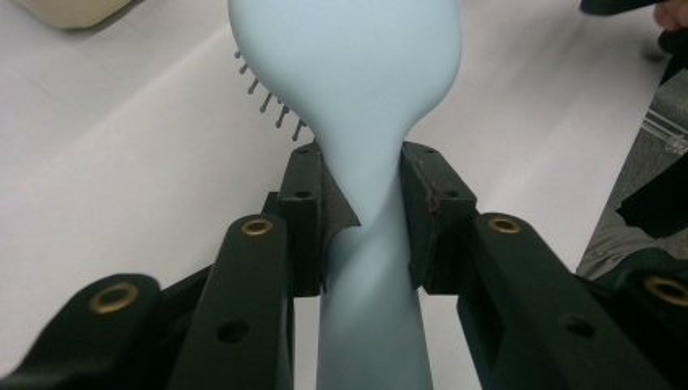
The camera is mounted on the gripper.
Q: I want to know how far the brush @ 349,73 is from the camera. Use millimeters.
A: Its depth is about 88 millimeters.
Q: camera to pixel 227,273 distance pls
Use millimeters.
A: 62 millimeters or so.
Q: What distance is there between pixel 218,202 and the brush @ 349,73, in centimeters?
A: Just about 11.7 centimeters.
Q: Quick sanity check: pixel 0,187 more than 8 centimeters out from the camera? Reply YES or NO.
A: YES
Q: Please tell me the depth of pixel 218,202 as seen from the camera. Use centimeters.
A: Close to 17.9 centimeters.
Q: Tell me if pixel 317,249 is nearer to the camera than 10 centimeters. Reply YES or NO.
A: YES
